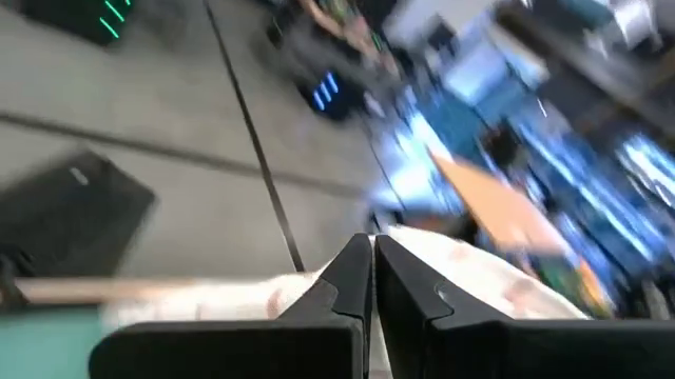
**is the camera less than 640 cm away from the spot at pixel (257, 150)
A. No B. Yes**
B

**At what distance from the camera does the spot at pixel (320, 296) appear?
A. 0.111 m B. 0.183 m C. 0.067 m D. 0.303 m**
C

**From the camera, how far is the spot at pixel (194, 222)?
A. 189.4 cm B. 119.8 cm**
A

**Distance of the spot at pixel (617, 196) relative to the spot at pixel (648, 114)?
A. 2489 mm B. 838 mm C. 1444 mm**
B

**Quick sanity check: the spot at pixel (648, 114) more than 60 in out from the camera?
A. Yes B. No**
A

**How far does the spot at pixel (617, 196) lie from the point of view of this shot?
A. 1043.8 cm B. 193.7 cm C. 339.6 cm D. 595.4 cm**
C

